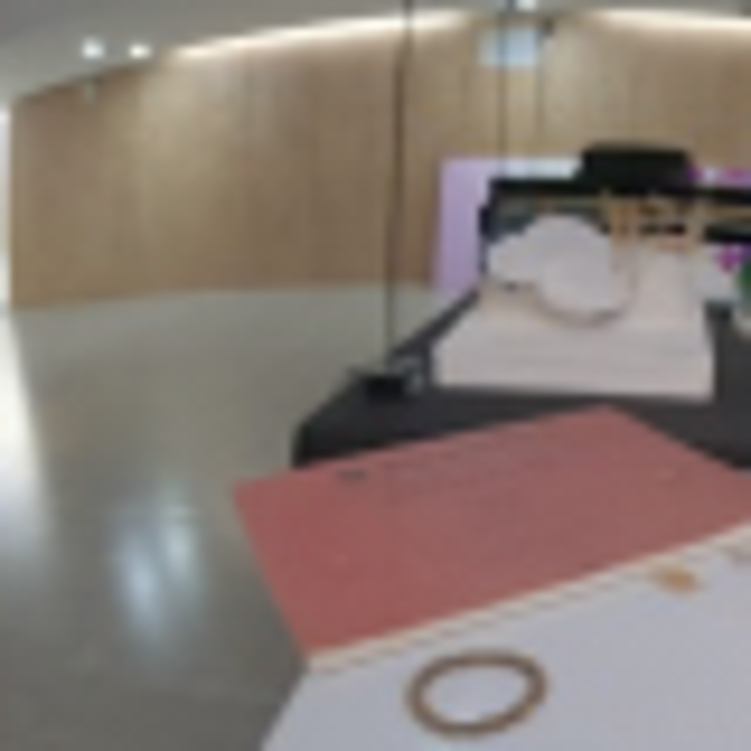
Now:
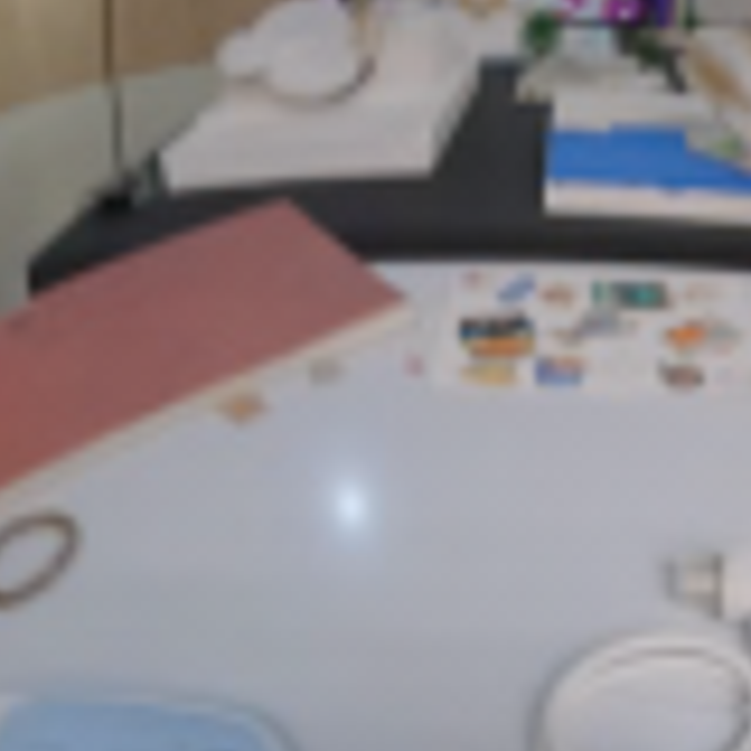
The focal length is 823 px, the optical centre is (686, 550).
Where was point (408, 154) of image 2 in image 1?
[689, 380]
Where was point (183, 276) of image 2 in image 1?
[539, 460]
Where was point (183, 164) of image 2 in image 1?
[454, 362]
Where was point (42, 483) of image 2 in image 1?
[467, 625]
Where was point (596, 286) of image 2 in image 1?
out of view
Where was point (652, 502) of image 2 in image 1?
out of view
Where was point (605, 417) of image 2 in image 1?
out of view
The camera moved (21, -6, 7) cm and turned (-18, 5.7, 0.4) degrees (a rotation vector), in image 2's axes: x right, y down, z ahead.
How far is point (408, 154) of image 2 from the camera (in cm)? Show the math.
Match in image 1: (689, 380)
Lens distortion: too large to triangulate
Depth by eye ≈ 78.8 cm
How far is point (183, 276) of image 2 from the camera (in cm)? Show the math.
Match in image 1: (539, 460)
Lens distortion: too large to triangulate
Depth by eye ≈ 53.5 cm
